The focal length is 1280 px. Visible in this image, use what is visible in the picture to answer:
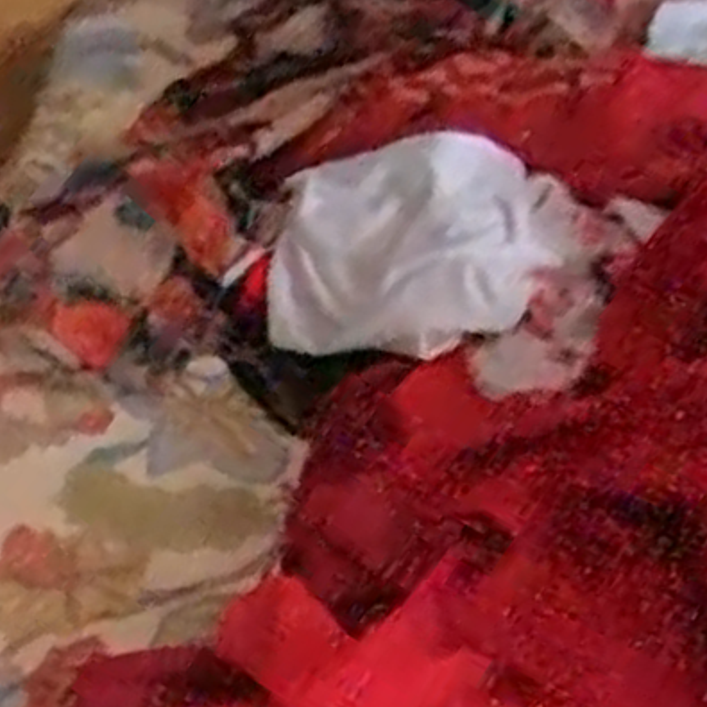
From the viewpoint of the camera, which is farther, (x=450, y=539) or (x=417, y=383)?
(x=417, y=383)

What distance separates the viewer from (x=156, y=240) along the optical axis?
0.783 meters

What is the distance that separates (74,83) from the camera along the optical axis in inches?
42.01

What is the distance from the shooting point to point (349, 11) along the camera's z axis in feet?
3.567

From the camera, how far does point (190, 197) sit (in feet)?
2.633

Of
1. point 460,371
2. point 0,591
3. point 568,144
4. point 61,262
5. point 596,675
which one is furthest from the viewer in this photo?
point 568,144

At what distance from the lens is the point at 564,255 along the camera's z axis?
0.728 metres

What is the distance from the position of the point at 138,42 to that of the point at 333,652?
2.647ft

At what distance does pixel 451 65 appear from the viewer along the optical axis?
916 mm

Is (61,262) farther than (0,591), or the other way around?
(61,262)

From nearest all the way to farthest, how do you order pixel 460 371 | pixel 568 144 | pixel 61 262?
pixel 460 371 < pixel 61 262 < pixel 568 144

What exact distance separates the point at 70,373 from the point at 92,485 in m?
0.091

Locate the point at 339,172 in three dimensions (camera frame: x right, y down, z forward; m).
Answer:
(-0.009, -0.113, 0.802)

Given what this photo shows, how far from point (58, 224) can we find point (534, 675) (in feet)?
1.343

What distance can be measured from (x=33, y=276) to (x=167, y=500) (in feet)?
0.612

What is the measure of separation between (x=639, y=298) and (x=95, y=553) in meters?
0.314

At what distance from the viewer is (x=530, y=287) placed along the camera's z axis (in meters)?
0.712

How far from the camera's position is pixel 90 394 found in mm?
712

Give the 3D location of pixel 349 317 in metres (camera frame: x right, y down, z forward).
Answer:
(-0.002, -0.021, 0.737)

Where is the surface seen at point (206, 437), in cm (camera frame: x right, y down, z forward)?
(-8.1, 4.6, 70.3)

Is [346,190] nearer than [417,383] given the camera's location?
No

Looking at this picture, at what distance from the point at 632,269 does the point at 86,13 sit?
30.77 inches

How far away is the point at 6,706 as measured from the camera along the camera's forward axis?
0.536 meters
